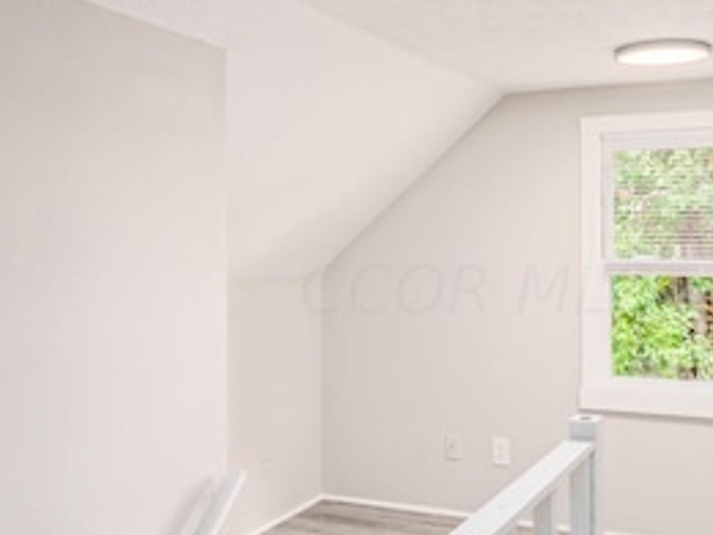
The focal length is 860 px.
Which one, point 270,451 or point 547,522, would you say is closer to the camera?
point 547,522

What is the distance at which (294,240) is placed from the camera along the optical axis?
3756 mm

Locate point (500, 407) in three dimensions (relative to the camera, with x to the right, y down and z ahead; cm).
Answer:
(67, 64, 389)

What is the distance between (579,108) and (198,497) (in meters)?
2.35

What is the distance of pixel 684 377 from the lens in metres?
3.57

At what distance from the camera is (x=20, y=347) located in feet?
5.85

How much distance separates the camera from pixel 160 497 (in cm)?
212

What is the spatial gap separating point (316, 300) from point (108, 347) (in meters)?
2.34

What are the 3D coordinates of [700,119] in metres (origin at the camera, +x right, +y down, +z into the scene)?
(1.42, -0.61, 3.39)

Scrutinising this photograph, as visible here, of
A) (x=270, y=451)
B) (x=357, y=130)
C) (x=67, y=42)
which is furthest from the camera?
(x=270, y=451)

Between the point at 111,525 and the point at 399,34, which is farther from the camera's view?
the point at 399,34

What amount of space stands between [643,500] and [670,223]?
1.19m

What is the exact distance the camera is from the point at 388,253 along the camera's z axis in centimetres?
415

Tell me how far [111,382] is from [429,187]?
2.30 m

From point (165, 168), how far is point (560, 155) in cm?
208

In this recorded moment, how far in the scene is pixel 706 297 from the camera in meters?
3.54

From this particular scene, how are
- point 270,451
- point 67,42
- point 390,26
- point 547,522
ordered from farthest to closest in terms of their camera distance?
point 270,451, point 390,26, point 67,42, point 547,522

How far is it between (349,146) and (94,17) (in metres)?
1.47

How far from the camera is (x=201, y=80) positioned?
2.24 m

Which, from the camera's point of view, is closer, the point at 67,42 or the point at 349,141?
the point at 67,42

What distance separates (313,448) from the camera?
170 inches

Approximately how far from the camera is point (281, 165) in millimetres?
3089

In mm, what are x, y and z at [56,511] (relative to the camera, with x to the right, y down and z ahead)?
(-598, 499, 1850)
